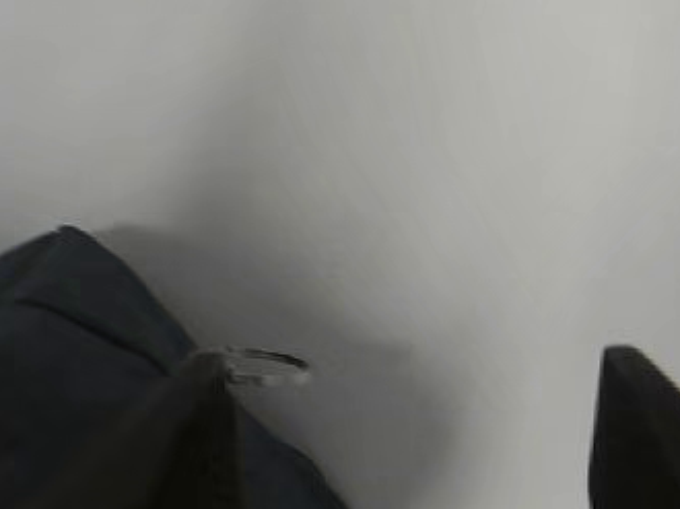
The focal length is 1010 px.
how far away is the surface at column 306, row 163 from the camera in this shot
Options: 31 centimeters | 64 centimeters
31 centimeters
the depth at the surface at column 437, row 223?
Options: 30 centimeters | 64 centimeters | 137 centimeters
30 centimeters
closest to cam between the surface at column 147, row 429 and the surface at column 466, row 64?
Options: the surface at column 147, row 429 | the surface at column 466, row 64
the surface at column 147, row 429
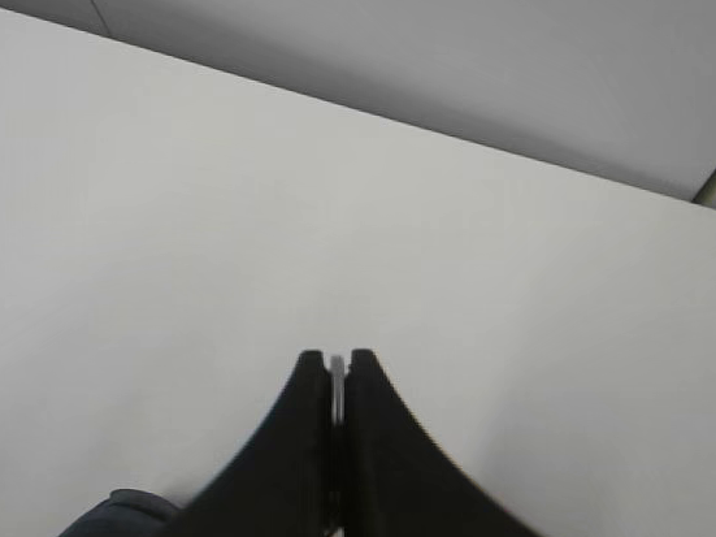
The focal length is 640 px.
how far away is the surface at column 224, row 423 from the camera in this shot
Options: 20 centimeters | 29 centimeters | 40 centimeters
29 centimeters
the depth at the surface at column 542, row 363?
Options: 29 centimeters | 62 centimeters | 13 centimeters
29 centimeters
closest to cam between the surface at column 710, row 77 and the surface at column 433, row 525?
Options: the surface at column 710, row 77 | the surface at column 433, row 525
the surface at column 433, row 525
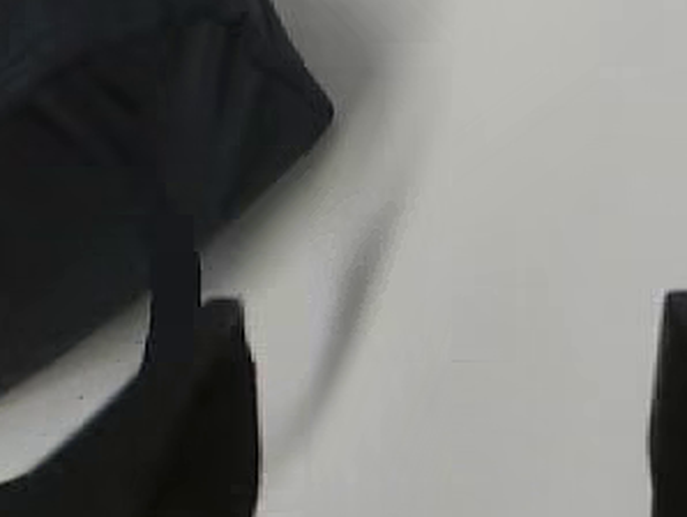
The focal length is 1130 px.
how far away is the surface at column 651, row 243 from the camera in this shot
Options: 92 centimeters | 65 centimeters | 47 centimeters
47 centimeters
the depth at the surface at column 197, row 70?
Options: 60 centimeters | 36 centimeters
36 centimeters
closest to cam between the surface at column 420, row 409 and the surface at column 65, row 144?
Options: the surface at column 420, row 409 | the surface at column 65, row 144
the surface at column 65, row 144
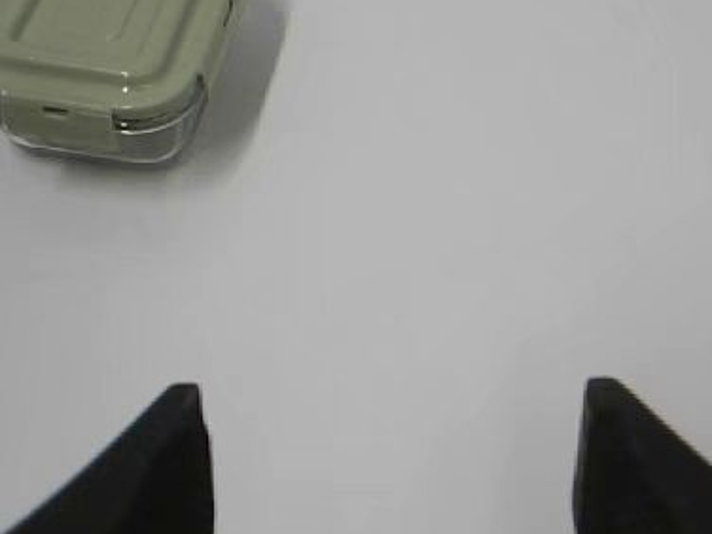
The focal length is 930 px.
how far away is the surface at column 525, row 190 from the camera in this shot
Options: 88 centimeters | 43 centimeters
43 centimeters
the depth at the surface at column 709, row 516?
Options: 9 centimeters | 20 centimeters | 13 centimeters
9 centimeters
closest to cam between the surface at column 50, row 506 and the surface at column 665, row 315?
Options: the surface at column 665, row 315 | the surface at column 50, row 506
the surface at column 50, row 506
